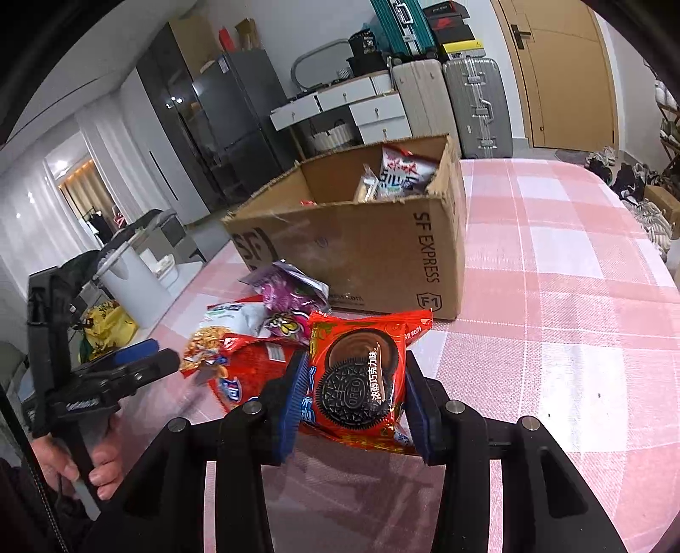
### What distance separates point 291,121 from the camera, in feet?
5.8

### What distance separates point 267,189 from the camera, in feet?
1.0

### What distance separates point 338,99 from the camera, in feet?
5.1

